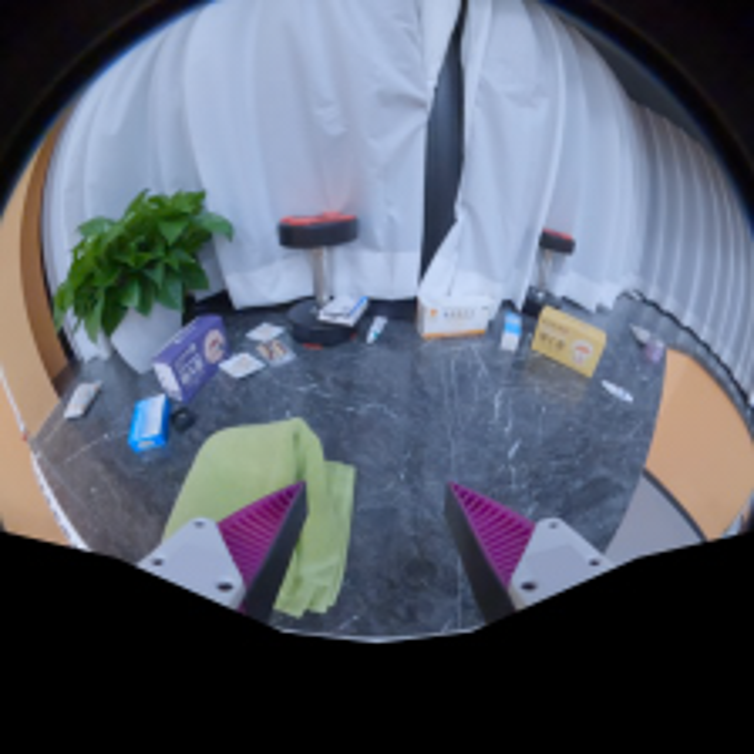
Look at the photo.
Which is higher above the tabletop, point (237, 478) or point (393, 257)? Point (393, 257) is higher.
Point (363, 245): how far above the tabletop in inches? Its height is 7.2 in.
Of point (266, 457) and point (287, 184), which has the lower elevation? Point (266, 457) is lower.
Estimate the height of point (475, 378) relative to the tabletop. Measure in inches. Its height is 0.0 in.
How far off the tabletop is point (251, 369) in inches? Its height is 0.0 in.
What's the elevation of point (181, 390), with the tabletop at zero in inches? Its height is 1.2 in.
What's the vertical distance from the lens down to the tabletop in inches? The camera is at 13.1 in.
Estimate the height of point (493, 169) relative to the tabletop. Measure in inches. Its height is 15.5 in.
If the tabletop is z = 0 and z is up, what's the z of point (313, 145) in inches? Its height is 16.5 in.
